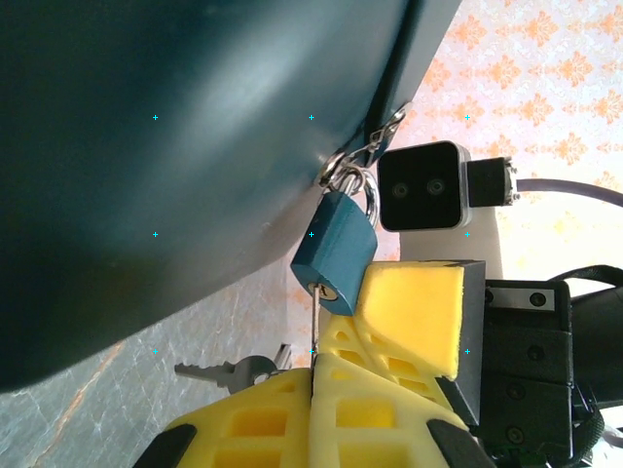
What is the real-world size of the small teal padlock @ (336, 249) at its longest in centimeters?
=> 3.7
